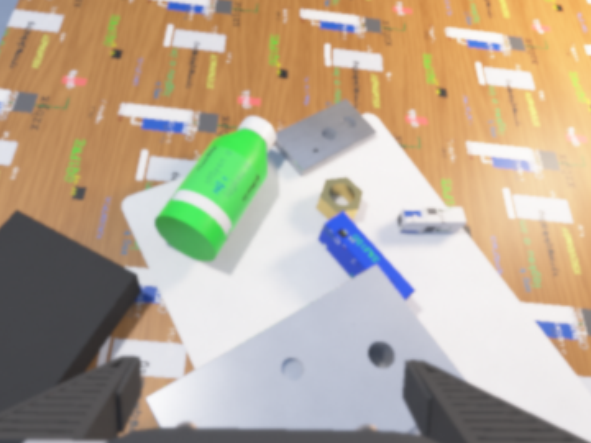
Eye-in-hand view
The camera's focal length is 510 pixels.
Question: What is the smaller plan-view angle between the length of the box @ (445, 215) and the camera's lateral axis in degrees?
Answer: 6

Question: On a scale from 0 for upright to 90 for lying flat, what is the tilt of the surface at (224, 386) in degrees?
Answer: 90

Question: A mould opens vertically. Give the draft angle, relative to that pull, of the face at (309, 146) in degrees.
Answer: 89

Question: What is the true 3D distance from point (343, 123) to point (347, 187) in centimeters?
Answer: 7.6

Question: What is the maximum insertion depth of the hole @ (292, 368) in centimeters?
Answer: 0.4

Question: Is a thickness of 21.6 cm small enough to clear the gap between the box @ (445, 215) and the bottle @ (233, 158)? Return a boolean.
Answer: False

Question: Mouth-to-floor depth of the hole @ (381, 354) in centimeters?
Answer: 2.4

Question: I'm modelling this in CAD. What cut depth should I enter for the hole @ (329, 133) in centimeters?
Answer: 0.6

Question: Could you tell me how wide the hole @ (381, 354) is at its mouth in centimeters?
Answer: 1.7

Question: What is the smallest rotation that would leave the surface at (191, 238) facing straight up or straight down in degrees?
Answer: 90

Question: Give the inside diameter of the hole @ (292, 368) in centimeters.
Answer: 1.4

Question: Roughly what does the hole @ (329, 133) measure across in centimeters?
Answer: 1.4

